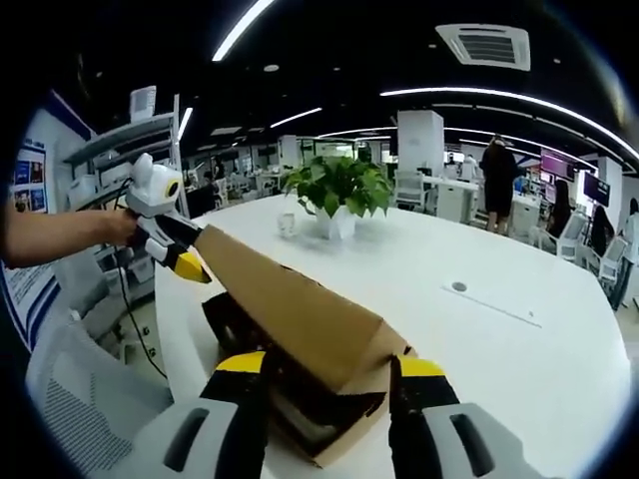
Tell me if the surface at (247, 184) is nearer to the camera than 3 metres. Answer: No
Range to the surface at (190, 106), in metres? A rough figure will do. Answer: 2.47
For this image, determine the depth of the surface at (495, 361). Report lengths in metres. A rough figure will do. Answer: 0.24
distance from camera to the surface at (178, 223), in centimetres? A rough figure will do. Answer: 27
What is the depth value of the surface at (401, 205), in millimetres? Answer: 3278
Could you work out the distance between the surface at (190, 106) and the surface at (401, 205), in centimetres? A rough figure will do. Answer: 425
